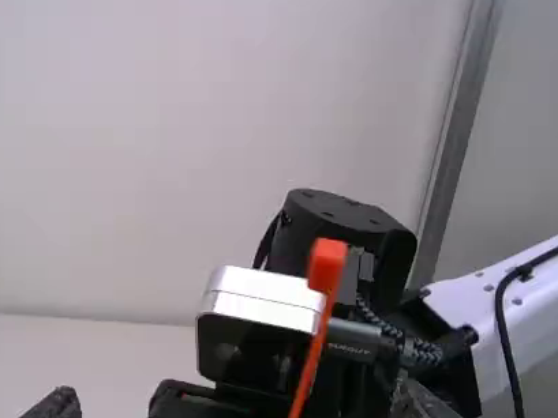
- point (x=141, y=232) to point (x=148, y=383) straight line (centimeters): 26.5
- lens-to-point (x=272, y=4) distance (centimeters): 84.0
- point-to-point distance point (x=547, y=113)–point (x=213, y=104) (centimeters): 56.6
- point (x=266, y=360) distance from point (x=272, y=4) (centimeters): 75.5
